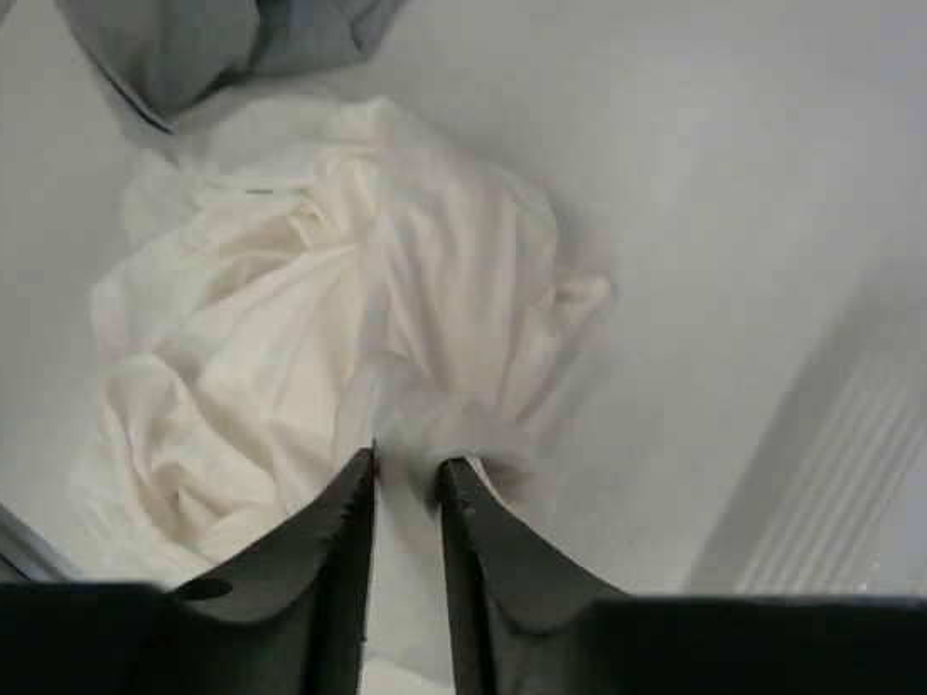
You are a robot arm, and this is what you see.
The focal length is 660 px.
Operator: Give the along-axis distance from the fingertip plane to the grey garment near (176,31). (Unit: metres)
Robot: 0.298 m
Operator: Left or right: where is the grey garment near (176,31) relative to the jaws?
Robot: left
